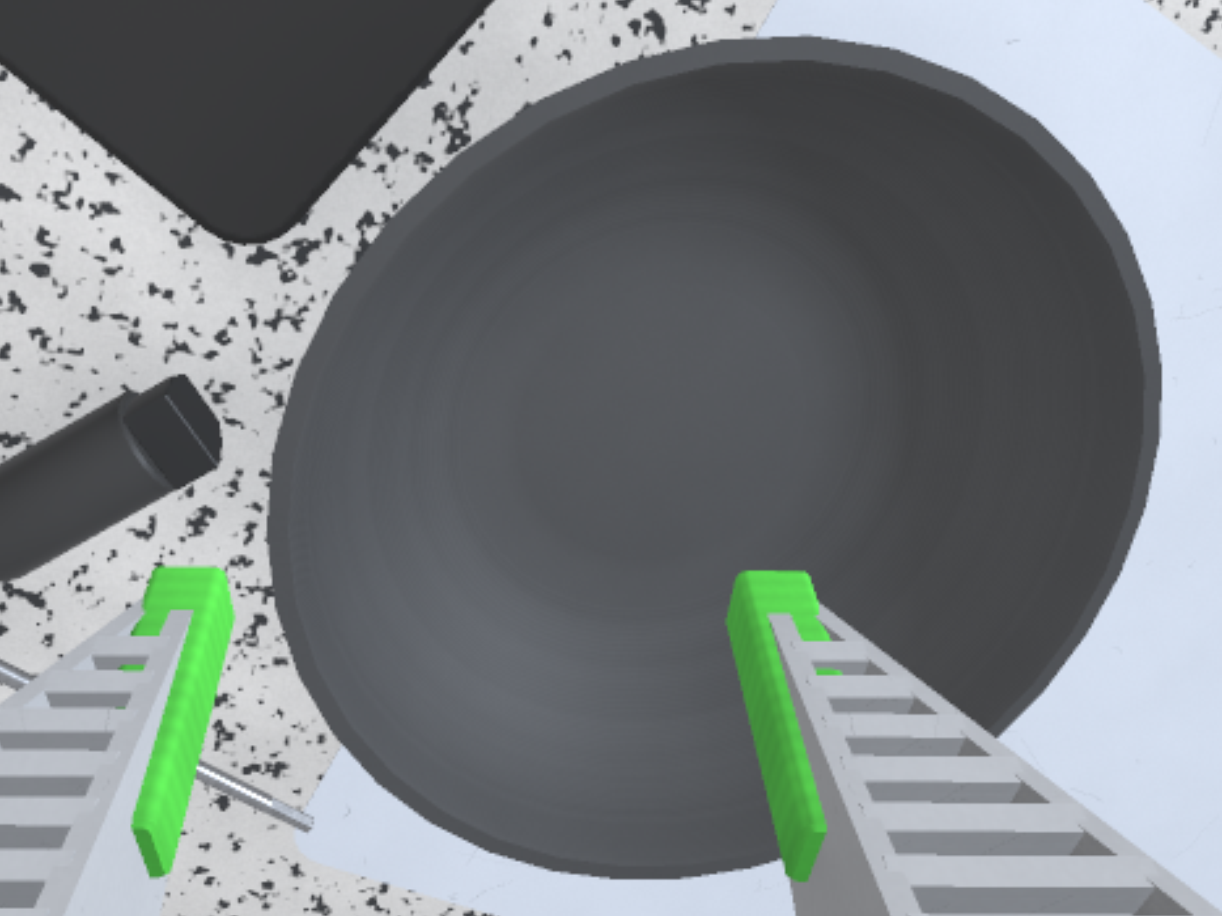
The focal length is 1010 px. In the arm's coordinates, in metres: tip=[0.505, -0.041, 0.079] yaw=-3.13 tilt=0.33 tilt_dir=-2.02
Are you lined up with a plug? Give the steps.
Plug: pixel (79, 482)
Where the gripper would land: (427, 400)
Error right in the image ≈ -0.056 m
Error up in the image ≈ -0.007 m
Image right, in the arm's axes = (cos(yaw), sin(yaw)) = (cos(-3.13), sin(-3.13)) = (-1.000, -0.012)
Image up, in the arm's axes = (-sin(yaw), cos(yaw)) = (0.012, -1.000)
Move = error right × image right + error up × image up = -0.056 × (-1.000, -0.012) + (-0.007) × (0.012, -1.000) = (0.056, 0.008) m
New position = tip + move = (0.505, -0.041) + (0.056, 0.008) = (0.561, -0.033) m
Distance to move = √(0.056² + 0.008²) = 0.057 m
Lined up (within 0.02 m)? 0.057 ≥ 0.02, so no
